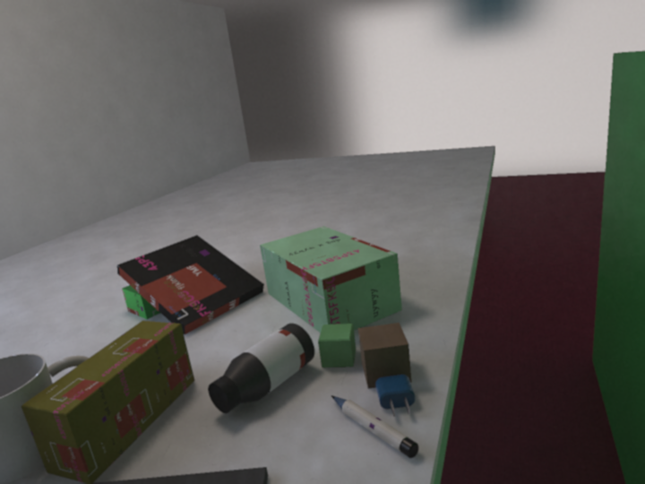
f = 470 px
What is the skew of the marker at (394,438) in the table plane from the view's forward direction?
36°
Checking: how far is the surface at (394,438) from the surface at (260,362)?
5 inches
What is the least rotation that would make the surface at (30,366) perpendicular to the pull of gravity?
89°
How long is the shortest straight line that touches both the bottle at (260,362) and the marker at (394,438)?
2 inches
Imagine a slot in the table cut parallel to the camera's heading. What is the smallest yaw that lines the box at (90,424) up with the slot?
23°
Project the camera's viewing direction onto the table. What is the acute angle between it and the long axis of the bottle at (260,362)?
42°
